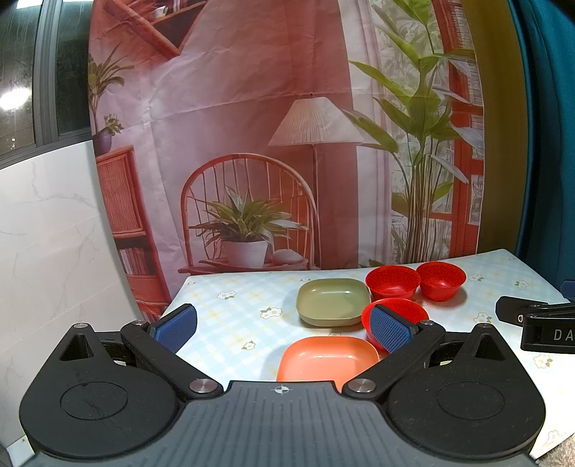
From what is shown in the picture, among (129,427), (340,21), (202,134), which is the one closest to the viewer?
(129,427)

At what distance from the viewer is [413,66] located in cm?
49.4

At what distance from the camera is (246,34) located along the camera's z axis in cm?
52.6

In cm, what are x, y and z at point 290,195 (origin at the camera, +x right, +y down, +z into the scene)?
(2.5, -10.9, 70.0)

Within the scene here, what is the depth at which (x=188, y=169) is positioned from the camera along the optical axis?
2.302ft

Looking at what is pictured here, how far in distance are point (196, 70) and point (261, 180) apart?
1.183 feet

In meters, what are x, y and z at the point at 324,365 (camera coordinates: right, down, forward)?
(0.068, 0.203, 0.380)

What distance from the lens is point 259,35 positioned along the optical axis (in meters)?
0.526

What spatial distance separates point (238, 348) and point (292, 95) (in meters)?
0.577

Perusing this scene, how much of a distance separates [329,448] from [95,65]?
103.7 centimetres

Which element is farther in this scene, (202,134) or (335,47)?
(202,134)

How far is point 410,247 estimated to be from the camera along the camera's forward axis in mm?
689

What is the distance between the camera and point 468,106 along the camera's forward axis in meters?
0.490

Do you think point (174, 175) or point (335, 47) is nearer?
point (335, 47)

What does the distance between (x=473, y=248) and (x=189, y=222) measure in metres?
0.859

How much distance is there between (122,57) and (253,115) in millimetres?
496

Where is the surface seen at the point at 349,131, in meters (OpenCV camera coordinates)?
(0.170, -0.260, 0.602)

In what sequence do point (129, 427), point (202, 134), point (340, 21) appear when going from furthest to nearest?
point (202, 134)
point (340, 21)
point (129, 427)

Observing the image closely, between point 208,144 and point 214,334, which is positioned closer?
point 214,334

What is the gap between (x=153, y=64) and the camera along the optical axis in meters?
0.580

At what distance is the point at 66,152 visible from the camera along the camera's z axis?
0.708 metres

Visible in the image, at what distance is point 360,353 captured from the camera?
38.1cm

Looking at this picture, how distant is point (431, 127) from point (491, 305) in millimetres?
444
